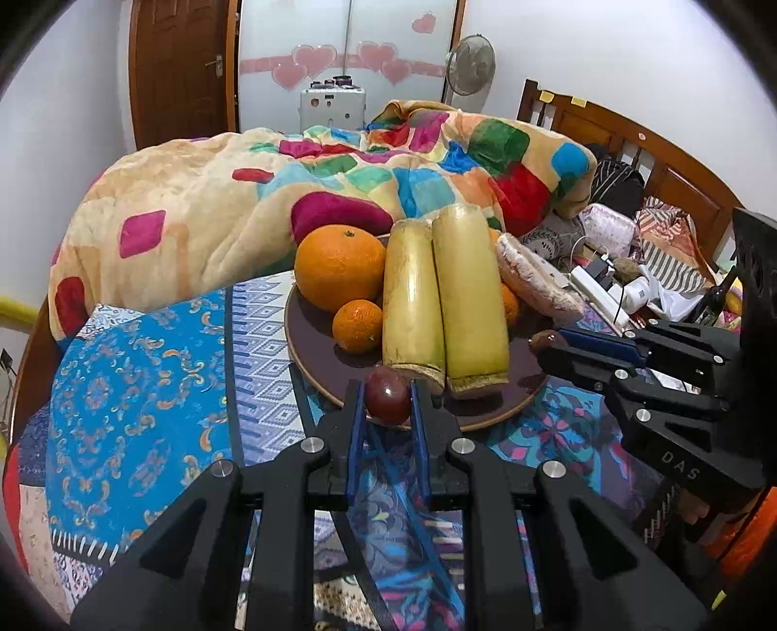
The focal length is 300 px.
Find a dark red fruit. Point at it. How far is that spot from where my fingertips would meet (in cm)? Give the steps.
Where the fingertips would meet: pixel (389, 390), depth: about 13.1 cm
Dark red fruit: pixel (387, 390), depth: about 11.2 cm
Forward = object depth - fingertip depth = 11.2 - 13.1 = -1.9 cm
Right of the fingertips: about -0.1 cm
Down from the fingertips: about -0.5 cm
Distance = sqrt(forward^2 + right^2 + down^2) = sqrt((-1.9)^2 + (-0.1)^2 + (-0.5)^2) = 2.0 cm
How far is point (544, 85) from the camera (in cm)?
108.3
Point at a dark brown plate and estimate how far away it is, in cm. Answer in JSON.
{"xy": [319, 358], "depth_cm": 17.7}
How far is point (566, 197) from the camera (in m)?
0.61
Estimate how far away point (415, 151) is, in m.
0.78
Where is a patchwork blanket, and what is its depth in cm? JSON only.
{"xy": [182, 220], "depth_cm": 36.3}
